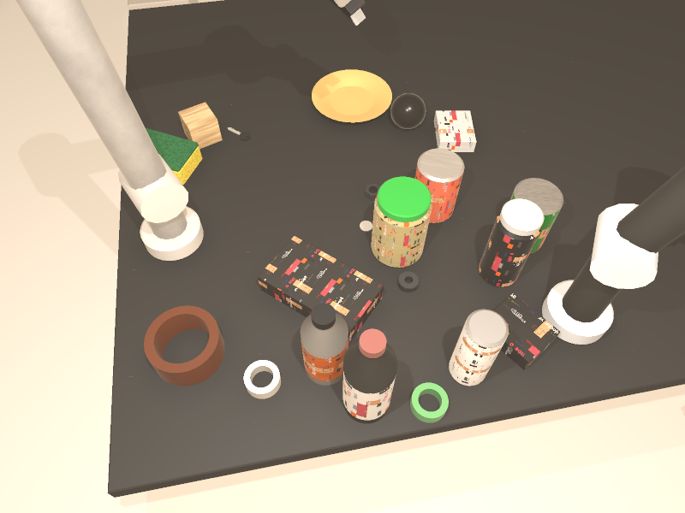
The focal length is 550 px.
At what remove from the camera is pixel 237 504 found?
4.772 feet

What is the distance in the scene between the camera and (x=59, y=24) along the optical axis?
552mm

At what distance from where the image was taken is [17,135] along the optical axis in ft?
7.35

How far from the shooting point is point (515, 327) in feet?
2.60

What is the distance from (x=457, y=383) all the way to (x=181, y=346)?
0.40 metres

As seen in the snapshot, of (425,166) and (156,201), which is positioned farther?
(425,166)

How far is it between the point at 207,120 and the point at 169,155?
0.10 metres

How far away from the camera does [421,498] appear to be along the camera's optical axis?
146.3cm

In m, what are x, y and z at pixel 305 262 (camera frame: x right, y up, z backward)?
(-0.057, -0.009, -0.844)

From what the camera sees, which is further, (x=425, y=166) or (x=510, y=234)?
(x=425, y=166)

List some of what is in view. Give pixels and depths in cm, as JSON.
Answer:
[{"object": "can", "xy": [478, 346], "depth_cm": 67.0}, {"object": "bottle", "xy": [324, 344], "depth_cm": 67.9}, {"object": "ball", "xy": [408, 110], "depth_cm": 101.6}]

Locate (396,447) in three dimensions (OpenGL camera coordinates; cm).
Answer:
(15.2, -53.7, -153.9)

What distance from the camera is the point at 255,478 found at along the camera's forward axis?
4.892 ft

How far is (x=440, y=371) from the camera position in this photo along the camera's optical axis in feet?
2.58

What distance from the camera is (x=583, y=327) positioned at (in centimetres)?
78.7

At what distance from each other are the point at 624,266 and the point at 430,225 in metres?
0.34

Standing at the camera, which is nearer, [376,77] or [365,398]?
[365,398]

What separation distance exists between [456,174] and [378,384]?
0.38 m
